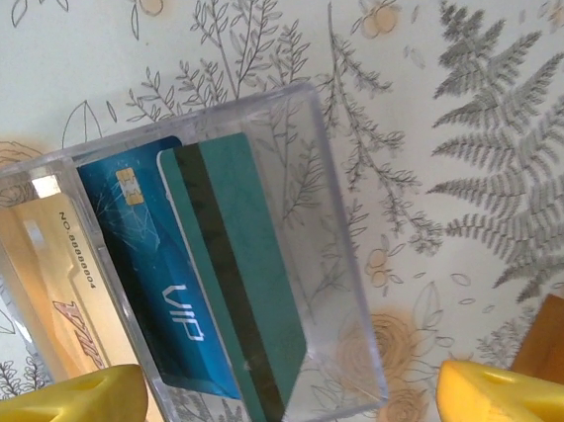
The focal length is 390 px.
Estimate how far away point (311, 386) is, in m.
0.190
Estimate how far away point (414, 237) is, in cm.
18.7
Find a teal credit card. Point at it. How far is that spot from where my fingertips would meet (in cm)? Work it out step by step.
Where the fingertips would meet: at (292, 380), depth ≈ 9.3 cm
Teal credit card: at (211, 177), depth ≈ 10.8 cm
Ahead = object depth - fingertip depth = 10.8 - 9.3 = 1.5 cm
Right of the fingertips ≈ -2.3 cm
Down from the fingertips ≈ -5.1 cm
Total distance = sqrt(ahead^2 + right^2 + down^2) = sqrt(1.5^2 + (-2.3)^2 + (-5.1)^2) = 5.8 cm
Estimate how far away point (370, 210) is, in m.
0.179
